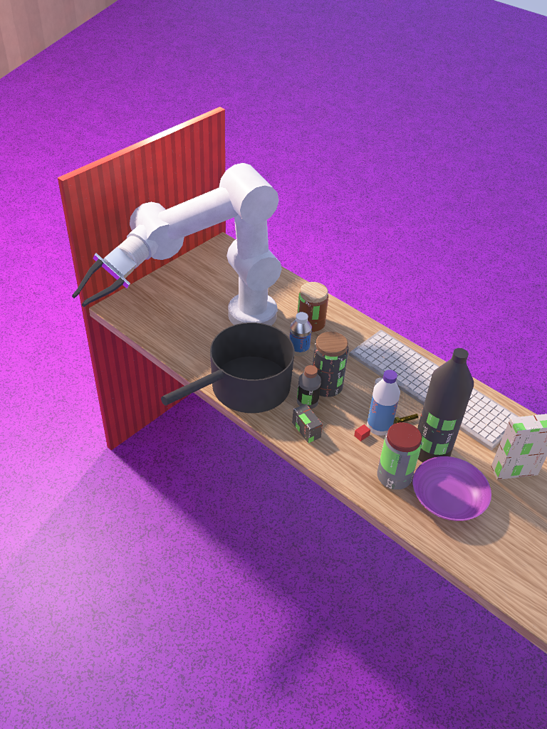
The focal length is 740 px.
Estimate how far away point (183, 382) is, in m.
1.854
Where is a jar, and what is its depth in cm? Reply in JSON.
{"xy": [330, 362], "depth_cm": 172.1}
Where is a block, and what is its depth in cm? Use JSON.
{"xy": [362, 433], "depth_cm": 170.6}
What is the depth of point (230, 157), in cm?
381.7
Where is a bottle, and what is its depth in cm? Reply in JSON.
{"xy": [445, 406], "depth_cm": 153.9}
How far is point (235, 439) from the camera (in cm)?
248.6
